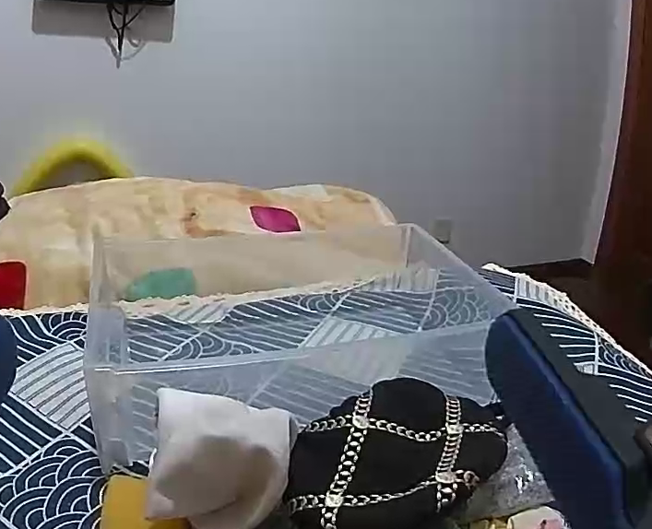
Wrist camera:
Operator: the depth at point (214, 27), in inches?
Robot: About 60.4 in
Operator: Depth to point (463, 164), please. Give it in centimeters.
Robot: About 205.6 cm
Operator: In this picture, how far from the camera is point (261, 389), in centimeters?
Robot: About 29.3 cm
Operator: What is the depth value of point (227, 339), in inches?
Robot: About 16.7 in
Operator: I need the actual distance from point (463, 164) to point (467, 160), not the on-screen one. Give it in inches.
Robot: About 0.8 in
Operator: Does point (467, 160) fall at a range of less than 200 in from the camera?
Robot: Yes
